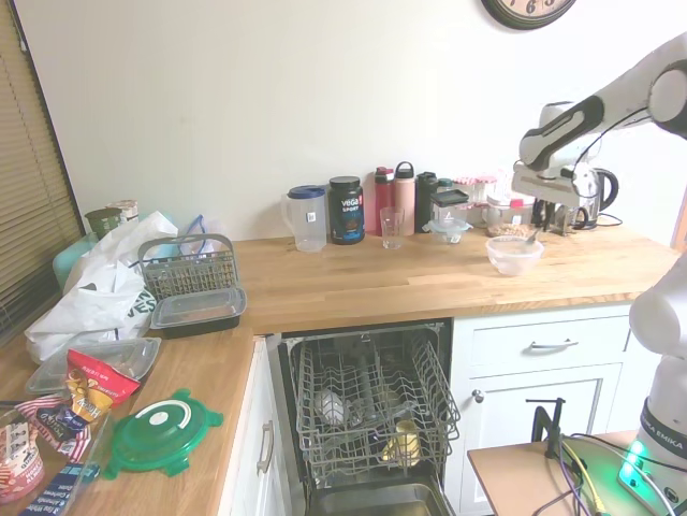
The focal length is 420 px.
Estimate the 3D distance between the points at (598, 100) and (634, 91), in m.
0.074
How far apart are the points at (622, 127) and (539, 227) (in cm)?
43.5
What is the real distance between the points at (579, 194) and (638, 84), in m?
0.391
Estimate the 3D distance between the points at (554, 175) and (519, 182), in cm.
11.6
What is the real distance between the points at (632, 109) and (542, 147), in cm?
19.9
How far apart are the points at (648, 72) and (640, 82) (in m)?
0.020
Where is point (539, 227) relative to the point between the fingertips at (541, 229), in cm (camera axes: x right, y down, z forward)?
-1.0, -0.6, -0.8
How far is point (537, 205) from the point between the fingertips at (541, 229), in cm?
7.6
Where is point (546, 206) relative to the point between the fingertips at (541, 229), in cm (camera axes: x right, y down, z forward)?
-1.0, -5.8, -5.3
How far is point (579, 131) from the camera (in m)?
0.841
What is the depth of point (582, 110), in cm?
82.2
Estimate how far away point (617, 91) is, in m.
0.770
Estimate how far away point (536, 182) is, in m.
1.153
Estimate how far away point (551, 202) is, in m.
1.148
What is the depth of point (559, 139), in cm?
88.7
